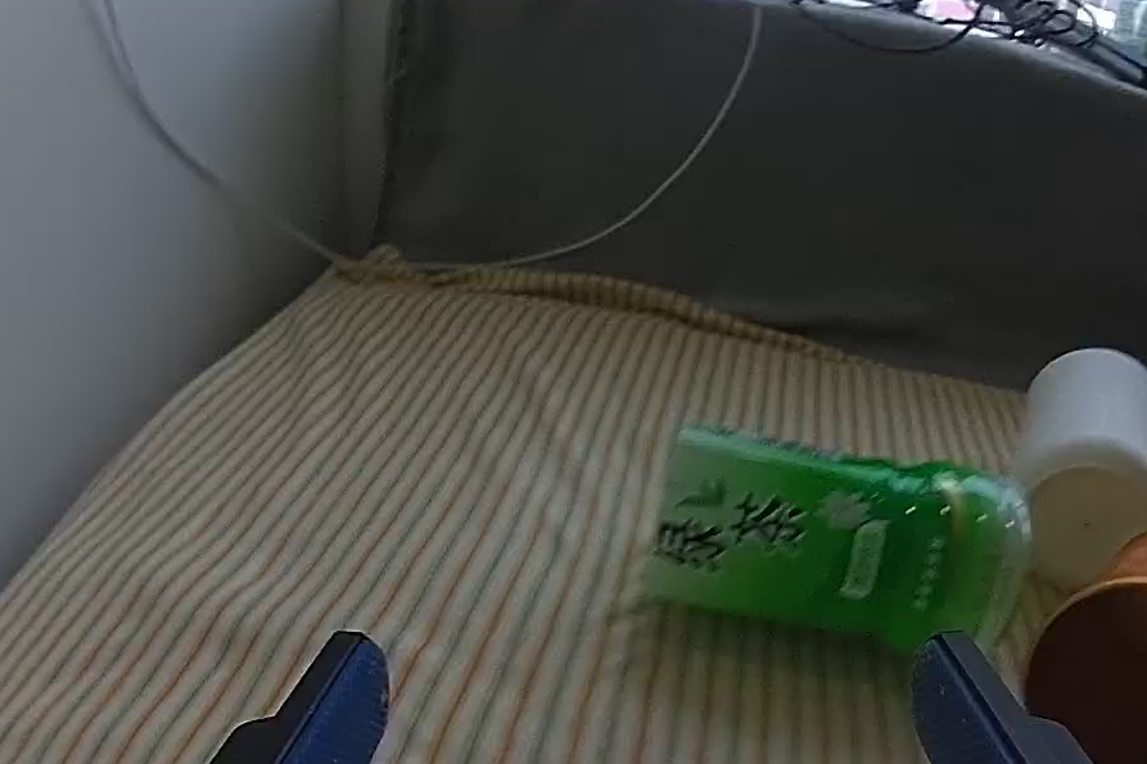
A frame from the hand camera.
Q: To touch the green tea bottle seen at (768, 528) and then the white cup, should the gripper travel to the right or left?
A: right
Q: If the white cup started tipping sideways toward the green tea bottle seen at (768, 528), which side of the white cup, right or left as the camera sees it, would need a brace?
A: left
